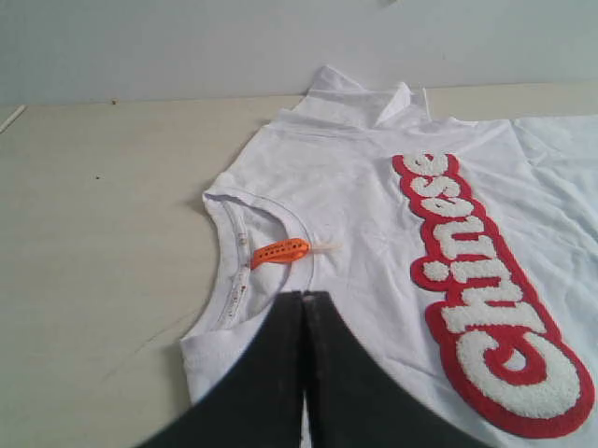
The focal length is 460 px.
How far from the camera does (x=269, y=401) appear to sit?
0.228 feet

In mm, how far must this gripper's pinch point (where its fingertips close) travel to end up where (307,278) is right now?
245

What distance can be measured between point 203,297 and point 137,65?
1.313ft

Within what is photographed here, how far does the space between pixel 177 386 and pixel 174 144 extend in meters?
0.329

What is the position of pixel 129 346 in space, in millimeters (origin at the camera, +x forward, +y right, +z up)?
(318, -115, -98)

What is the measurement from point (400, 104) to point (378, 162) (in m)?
0.161

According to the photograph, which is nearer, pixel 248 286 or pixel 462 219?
pixel 248 286

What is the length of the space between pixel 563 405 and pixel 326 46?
0.497 meters

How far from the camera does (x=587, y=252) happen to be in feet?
1.241

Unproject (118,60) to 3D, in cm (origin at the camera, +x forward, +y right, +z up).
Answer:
(61.7, -23.8, 19.1)

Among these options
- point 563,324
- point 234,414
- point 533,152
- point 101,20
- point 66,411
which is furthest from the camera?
point 101,20

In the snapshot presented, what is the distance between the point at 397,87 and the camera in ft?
2.185

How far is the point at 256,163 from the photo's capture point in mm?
511

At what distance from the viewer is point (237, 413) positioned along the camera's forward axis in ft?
0.219

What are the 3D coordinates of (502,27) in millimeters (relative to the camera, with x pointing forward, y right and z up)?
(622, 274, 236)

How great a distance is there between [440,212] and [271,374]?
0.372m

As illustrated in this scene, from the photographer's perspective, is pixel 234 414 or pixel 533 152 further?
pixel 533 152

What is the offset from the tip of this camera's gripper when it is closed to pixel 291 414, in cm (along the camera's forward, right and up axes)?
(-5.3, -0.3, 0.2)

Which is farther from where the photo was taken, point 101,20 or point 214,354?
point 101,20

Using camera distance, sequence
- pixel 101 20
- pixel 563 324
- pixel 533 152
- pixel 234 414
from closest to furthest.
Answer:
pixel 234 414, pixel 563 324, pixel 533 152, pixel 101 20

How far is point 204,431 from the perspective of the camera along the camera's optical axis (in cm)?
6.2

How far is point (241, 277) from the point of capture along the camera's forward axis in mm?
365

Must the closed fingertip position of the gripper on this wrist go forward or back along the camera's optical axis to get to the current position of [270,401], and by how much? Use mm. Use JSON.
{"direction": "back", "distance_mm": 50}

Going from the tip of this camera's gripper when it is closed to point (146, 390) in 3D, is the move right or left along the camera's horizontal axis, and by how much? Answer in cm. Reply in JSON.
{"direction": "left", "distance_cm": 9.6}

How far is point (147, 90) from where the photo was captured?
648mm

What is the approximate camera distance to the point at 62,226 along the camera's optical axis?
1.409 feet

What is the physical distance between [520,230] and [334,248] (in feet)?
0.537
